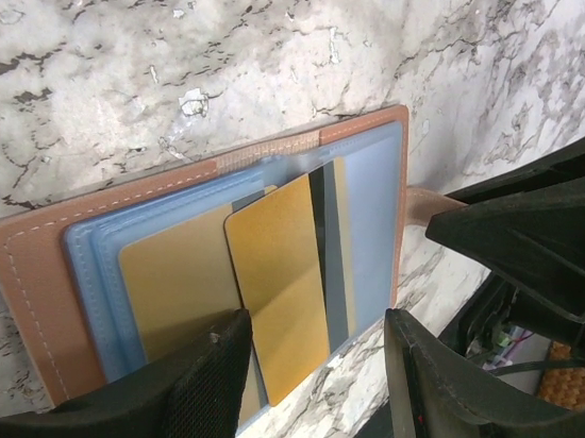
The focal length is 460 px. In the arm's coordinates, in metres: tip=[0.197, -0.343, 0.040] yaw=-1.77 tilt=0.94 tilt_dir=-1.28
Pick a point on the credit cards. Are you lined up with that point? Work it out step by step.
Credit cards: at (280, 282)
Spot straight below the gripper: (270, 295)
Offset right in the picture ≈ 0.005 m
Offset up in the picture ≈ 0.003 m
Picture right, in the arm's axes = (cos(yaw), sin(yaw)) = (cos(-1.77), sin(-1.77)) = (-0.198, -0.980)
Picture up, in the arm's axes = (-sin(yaw), cos(yaw)) = (0.980, -0.198)
Move = offset right × picture right + offset up × picture up = 0.005 × (-0.198, -0.980) + 0.003 × (0.980, -0.198) = (0.002, -0.005) m
Goal = tip + move = (0.197, -0.343) + (0.002, -0.005) = (0.199, -0.348) m
Distance to move = √(0.002² + (-0.005)²) = 0.005 m
Lined up (within 0.02 m)? 0.005 < 0.02, so yes
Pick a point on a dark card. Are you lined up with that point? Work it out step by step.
Dark card: at (318, 213)
Spot straight below the gripper: (270, 295)
Offset right in the picture ≈ 0.026 m
Offset up in the picture ≈ 0.024 m
Picture right, in the arm's axes = (cos(yaw), sin(yaw)) = (cos(-1.77), sin(-1.77)) = (-0.198, -0.980)
Picture up, in the arm's axes = (-sin(yaw), cos(yaw)) = (0.980, -0.198)
Move = offset right × picture right + offset up × picture up = 0.026 × (-0.198, -0.980) + 0.024 × (0.980, -0.198) = (0.018, -0.030) m
Goal = tip + move = (0.197, -0.343) + (0.018, -0.030) = (0.215, -0.373) m
Distance to move = √(0.018² + (-0.030)²) = 0.035 m
Lined up (within 0.02 m)? 0.035 ≥ 0.02, so no
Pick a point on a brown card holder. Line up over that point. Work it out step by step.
Brown card holder: at (28, 287)
Spot straight below the gripper: (270, 295)
Offset right in the picture ≈ -0.067 m
Offset up in the picture ≈ 0.033 m
Picture right, in the arm's axes = (cos(yaw), sin(yaw)) = (cos(-1.77), sin(-1.77)) = (-0.198, -0.980)
Picture up, in the arm's axes = (-sin(yaw), cos(yaw)) = (0.980, -0.198)
Move = offset right × picture right + offset up × picture up = -0.067 × (-0.198, -0.980) + 0.033 × (0.980, -0.198) = (0.046, 0.059) m
Goal = tip + move = (0.197, -0.343) + (0.046, 0.059) = (0.243, -0.284) m
Distance to move = √(0.046² + 0.059²) = 0.075 m
Already lined up (within 0.02 m)? 0.075 ≥ 0.02, so no
